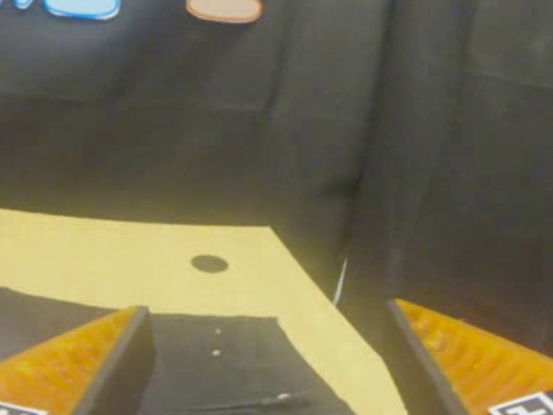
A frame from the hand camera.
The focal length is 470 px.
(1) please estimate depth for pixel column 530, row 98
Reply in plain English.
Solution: In camera coordinates, pixel column 530, row 98 has a depth of 69.7 cm.
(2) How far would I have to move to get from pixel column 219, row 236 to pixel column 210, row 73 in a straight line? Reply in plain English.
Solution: The Euclidean distance from pixel column 219, row 236 to pixel column 210, row 73 measures 34.8 cm.
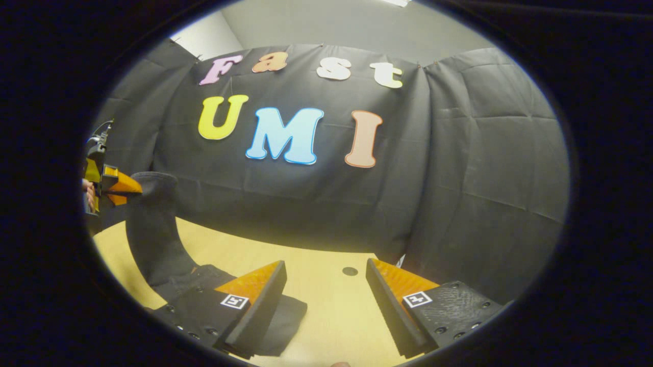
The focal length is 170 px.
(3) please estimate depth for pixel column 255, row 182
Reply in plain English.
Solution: In camera coordinates, pixel column 255, row 182 has a depth of 74.4 cm.
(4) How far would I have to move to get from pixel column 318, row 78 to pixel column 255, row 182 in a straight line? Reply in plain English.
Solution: The Euclidean distance from pixel column 318, row 78 to pixel column 255, row 182 measures 69.0 cm.
